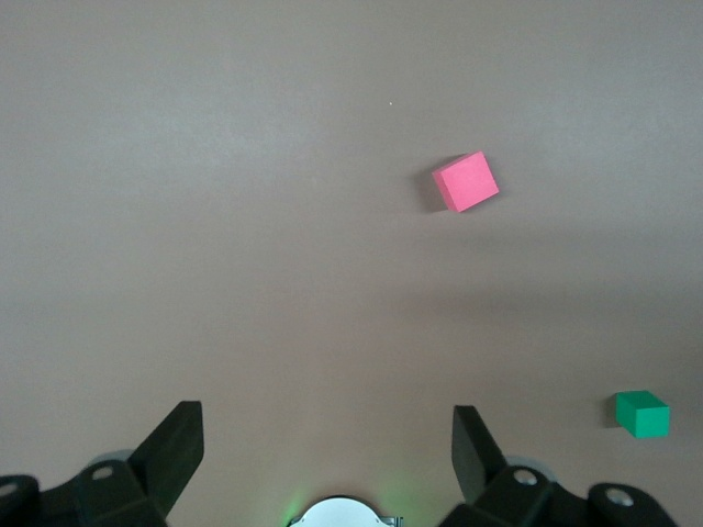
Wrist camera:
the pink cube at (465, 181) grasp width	7 cm
